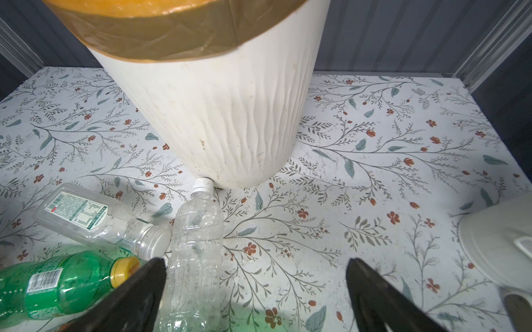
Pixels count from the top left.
For alignment with the white-capped bottle at pixel (x=84, y=215), would you move the gripper left or right?
=> left
Along the gripper's forward direction, how far do the fingertips have left to the white-capped bottle at pixel (x=84, y=215) in centimeters? No need to be exact. Just the number.
=> 12
